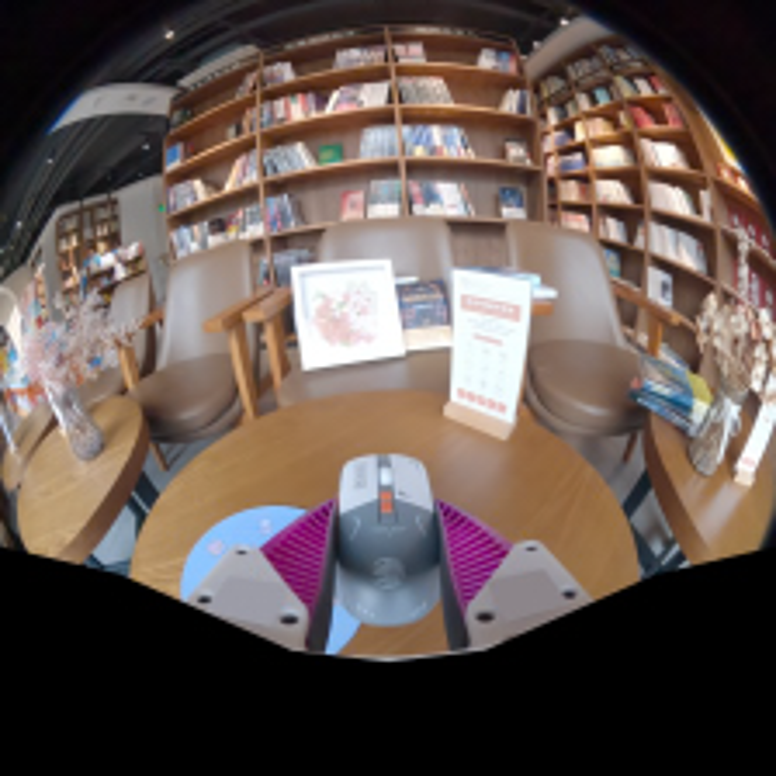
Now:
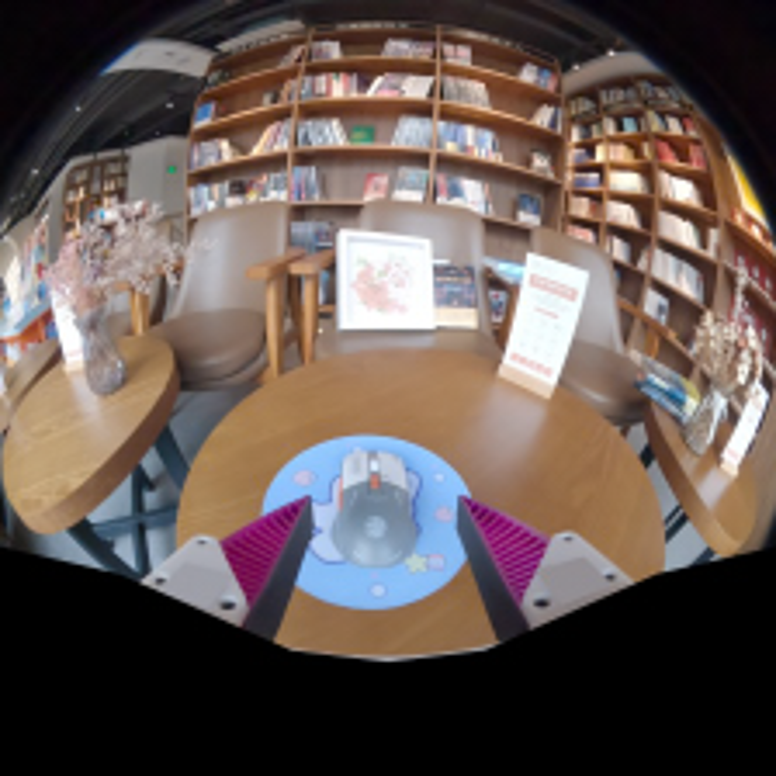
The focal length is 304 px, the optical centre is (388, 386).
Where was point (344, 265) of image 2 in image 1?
[300, 302]
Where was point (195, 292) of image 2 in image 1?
[177, 341]
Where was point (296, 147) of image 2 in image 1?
[265, 177]
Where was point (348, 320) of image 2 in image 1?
[311, 359]
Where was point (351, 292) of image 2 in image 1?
[312, 329]
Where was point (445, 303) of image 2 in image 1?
[415, 324]
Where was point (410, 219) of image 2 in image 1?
[372, 239]
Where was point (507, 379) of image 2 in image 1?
[455, 420]
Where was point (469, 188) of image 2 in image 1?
[445, 191]
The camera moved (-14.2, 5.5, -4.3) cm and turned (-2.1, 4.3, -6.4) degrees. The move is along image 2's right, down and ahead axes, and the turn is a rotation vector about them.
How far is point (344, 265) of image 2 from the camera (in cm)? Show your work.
Same point in image 1: (300, 302)
Lens distortion: too large to triangulate
Depth ≈ 79.8 cm
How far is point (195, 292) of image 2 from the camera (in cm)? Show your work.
Same point in image 1: (177, 341)
Lens distortion: too large to triangulate
Depth ≈ 95.7 cm
